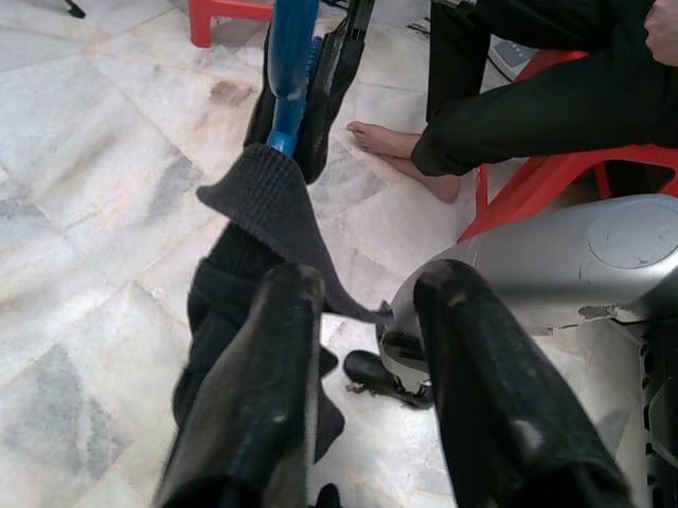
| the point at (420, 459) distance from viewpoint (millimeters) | 779 |
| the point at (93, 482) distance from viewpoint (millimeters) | 711 |
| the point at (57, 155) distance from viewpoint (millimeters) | 958 |
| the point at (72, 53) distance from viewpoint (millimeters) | 1083 |
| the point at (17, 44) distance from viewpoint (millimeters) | 1073 |
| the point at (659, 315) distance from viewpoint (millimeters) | 259 |
